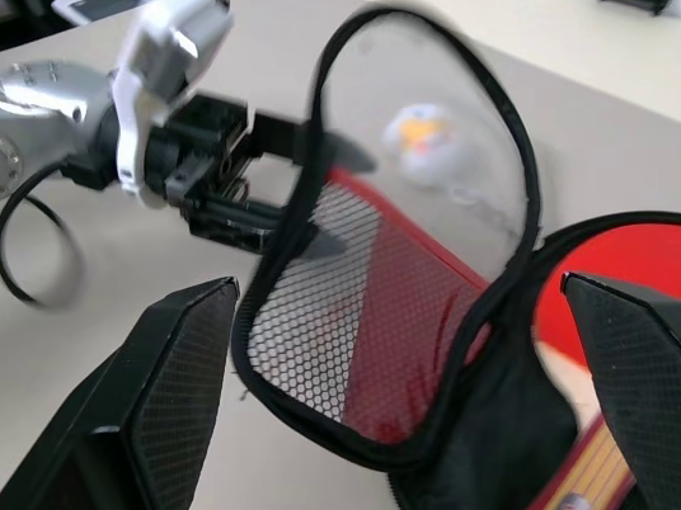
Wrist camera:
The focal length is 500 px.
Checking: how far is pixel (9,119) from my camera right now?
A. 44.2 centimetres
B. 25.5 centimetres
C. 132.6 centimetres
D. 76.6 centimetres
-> B. 25.5 centimetres
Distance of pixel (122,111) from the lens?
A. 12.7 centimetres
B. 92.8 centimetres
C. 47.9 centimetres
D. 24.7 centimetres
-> D. 24.7 centimetres
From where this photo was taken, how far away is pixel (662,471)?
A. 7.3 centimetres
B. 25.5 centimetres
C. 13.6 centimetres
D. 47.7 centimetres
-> A. 7.3 centimetres
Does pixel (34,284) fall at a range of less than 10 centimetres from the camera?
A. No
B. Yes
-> A. No
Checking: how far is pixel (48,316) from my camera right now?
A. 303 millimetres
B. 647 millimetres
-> A. 303 millimetres
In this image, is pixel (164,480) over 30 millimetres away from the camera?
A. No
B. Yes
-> B. Yes
